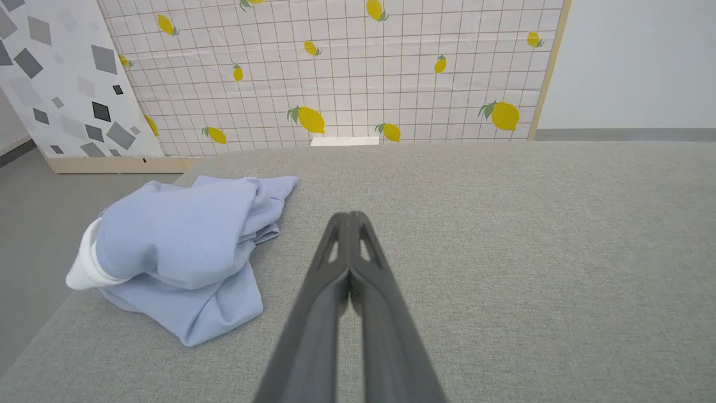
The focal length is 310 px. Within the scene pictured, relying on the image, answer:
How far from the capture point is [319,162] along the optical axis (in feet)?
1.47

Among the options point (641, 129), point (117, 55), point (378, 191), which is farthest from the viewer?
point (641, 129)

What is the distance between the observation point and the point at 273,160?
18.41 inches

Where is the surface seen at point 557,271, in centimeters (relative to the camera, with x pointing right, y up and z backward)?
(16.8, -5.9, -27.1)

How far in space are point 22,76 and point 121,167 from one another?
42.1cm

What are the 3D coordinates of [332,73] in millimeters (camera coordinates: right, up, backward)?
(-74, 376, -903)

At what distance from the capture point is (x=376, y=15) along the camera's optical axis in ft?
2.65

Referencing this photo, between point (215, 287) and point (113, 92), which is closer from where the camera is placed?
point (215, 287)

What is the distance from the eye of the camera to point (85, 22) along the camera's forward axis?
82.8 centimetres

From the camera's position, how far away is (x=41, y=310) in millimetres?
695

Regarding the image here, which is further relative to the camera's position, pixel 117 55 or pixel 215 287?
pixel 117 55

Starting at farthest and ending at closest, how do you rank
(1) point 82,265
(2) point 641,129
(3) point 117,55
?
1. (2) point 641,129
2. (3) point 117,55
3. (1) point 82,265

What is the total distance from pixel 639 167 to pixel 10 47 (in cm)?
162.0

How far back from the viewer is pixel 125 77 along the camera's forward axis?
925mm

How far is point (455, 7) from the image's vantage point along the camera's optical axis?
2.606ft

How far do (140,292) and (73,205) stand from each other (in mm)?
1170

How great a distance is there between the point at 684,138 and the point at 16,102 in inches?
96.26

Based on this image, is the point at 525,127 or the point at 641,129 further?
the point at 641,129

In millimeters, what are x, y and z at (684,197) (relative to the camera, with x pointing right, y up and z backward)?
(357, 4, -347)

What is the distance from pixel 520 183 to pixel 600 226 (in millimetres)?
92

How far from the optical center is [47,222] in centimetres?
96.3

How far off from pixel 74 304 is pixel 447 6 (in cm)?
93.5

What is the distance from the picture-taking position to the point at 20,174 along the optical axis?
49.32 inches
